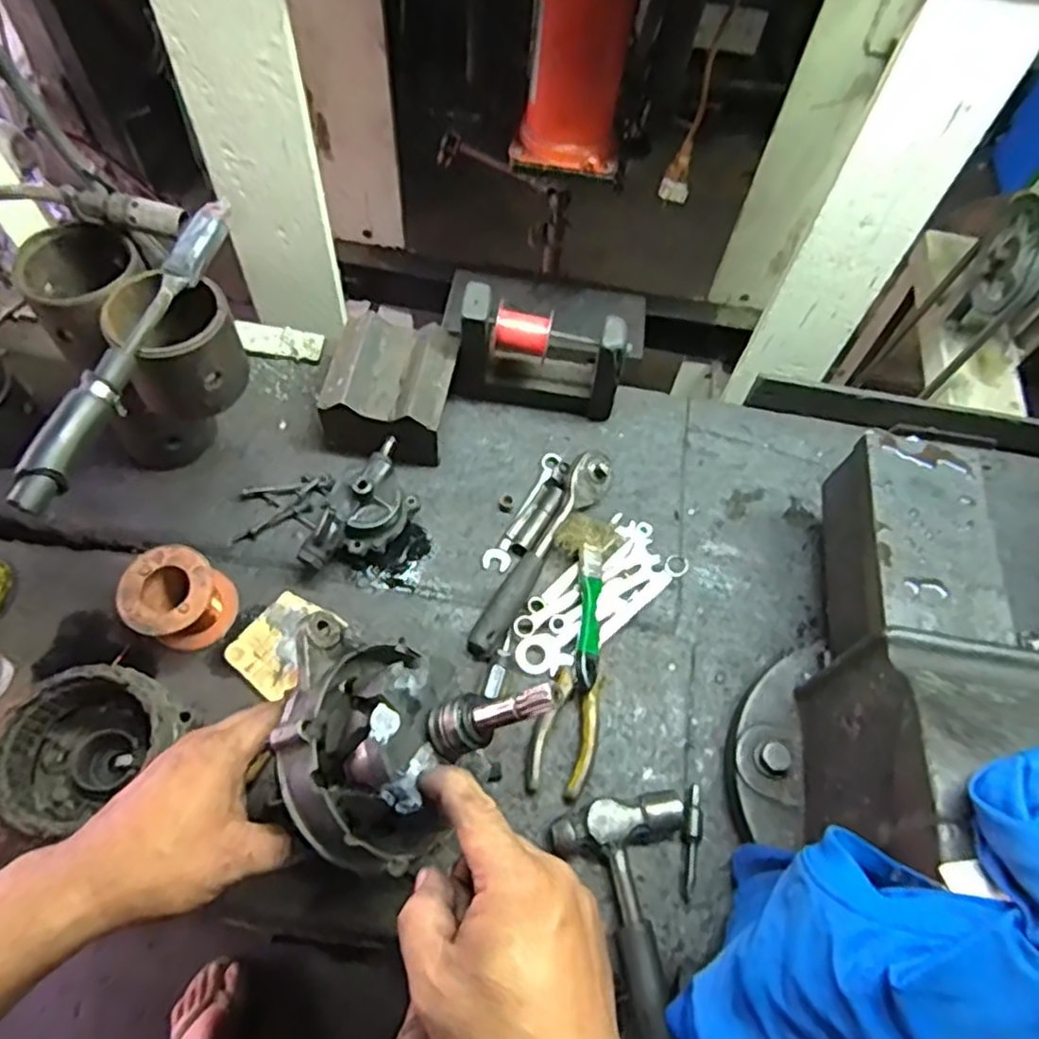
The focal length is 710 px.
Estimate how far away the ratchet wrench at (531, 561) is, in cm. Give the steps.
Edges: (601, 454), (467, 650)
Actual size across the line of sight ≈ 23.6 cm
Size in pixels = √((601 − 467)² + (650 − 454)²) = 237 px
Distance from the camera = focal length × actual size ÷ size in pixels = 710 × 23.6 ÷ 237 = 70.7 cm
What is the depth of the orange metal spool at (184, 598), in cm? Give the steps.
Edges: (114, 598), (239, 598)
Actual size across the line of sight ≈ 11.3 cm
Size in pixels = 239 − 114 = 125 px
Distance from the camera = focal length × actual size ÷ size in pixels = 710 × 11.3 ÷ 125 = 64.2 cm
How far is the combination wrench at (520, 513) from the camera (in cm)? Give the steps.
Edges: (561, 456), (481, 566)
Actual size across the line of sight ≈ 14.2 cm
Size in pixels = √((561 − 481)² + (566 − 456)²) = 136 px
Distance from the camera = focal length × actual size ÷ size in pixels = 710 × 14.2 ÷ 136 = 74.1 cm
